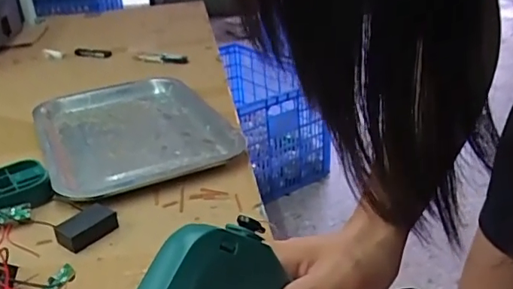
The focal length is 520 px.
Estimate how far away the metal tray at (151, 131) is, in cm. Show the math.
Opposite edges: (51, 186), (243, 135)
Actual span ≈ 25.5 cm
Span in pixels = √((243 − 51)² + (186 − 135)²) = 199 px
Distance = focal length × actual span ÷ span in pixels = 520 × 25.5 ÷ 199 = 66.6 cm
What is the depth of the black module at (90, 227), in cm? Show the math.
Opposite edges: (59, 243), (113, 210)
Actual span ≈ 5.6 cm
Span in pixels = √((113 − 59)² + (243 − 210)²) = 63 px
Distance = focal length × actual span ÷ span in pixels = 520 × 5.6 ÷ 63 = 46.2 cm
